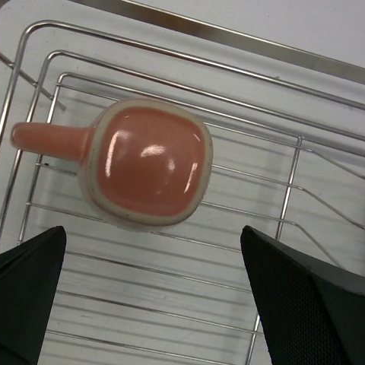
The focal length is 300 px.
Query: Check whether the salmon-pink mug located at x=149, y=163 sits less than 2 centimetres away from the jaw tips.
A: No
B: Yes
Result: A: No
